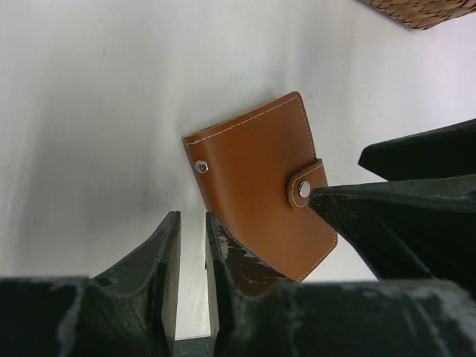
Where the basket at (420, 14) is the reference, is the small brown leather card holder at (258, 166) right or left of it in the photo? Left
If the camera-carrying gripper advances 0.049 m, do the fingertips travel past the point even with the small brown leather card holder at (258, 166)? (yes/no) Yes
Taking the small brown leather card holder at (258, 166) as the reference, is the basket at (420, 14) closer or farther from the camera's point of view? Farther
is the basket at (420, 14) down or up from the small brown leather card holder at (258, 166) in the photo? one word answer Up
